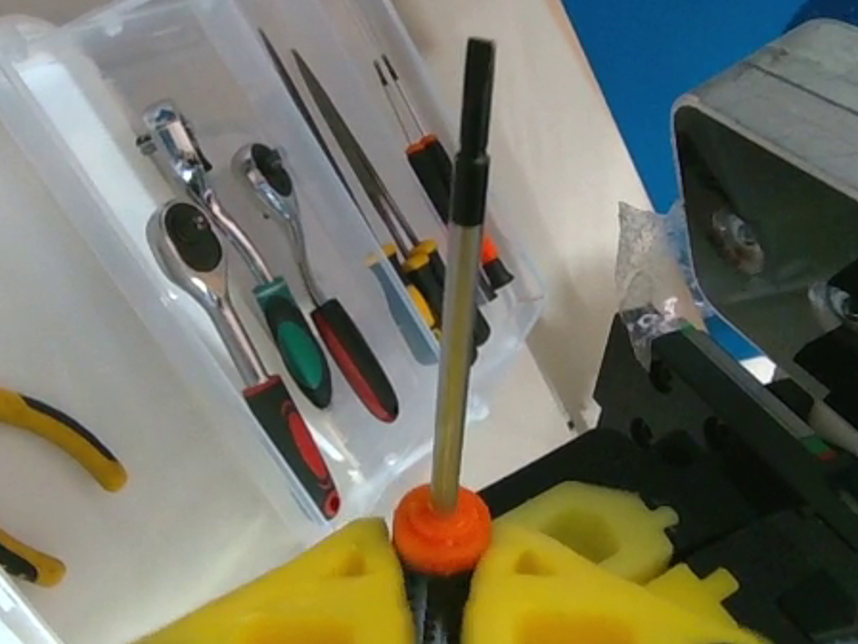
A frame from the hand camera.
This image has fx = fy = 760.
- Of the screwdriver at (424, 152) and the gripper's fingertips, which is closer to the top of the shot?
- The screwdriver at (424, 152)
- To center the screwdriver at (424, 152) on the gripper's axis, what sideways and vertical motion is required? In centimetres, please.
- Left 0.6 cm, down 3.8 cm
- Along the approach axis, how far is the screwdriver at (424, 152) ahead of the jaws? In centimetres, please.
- About 33.1 cm
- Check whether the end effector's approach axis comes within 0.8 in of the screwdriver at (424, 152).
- No
